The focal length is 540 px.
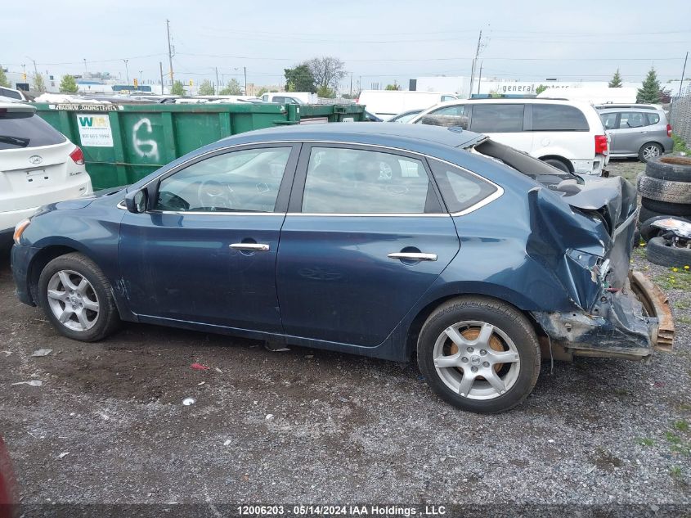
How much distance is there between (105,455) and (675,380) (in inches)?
144

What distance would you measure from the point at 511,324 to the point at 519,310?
120mm

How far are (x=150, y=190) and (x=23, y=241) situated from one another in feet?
4.31

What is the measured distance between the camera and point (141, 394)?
3.59m

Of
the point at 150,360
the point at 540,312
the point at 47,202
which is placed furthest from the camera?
the point at 47,202

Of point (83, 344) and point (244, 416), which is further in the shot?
point (83, 344)

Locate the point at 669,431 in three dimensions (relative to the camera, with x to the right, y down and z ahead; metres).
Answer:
(1.88, 1.00, 3.12)

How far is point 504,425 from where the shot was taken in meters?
3.23

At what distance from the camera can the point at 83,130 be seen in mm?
7887

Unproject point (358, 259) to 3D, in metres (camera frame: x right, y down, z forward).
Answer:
(0.08, 0.00, 3.31)

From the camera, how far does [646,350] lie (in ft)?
10.1

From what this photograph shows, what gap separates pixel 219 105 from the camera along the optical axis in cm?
690

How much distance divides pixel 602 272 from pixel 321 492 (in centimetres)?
202

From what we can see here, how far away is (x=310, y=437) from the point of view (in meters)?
3.14

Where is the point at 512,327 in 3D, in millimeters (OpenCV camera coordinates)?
(953, 393, 3084)

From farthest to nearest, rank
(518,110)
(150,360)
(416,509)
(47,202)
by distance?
(518,110) → (47,202) → (150,360) → (416,509)

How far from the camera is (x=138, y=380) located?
3.78 meters

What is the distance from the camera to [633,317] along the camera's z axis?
10.8 feet

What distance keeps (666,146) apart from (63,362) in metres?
16.7

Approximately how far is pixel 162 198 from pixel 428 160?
195cm

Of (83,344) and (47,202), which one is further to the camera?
(47,202)

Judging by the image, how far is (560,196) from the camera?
340cm

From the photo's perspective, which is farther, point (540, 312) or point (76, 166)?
point (76, 166)
